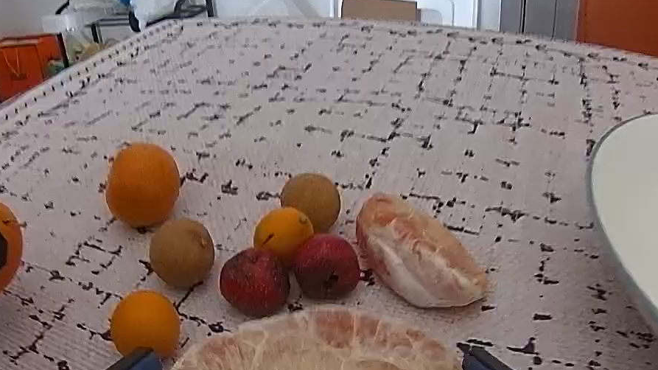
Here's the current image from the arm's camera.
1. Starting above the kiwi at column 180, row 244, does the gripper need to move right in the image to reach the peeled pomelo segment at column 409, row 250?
yes
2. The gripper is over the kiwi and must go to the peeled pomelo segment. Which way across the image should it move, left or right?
right
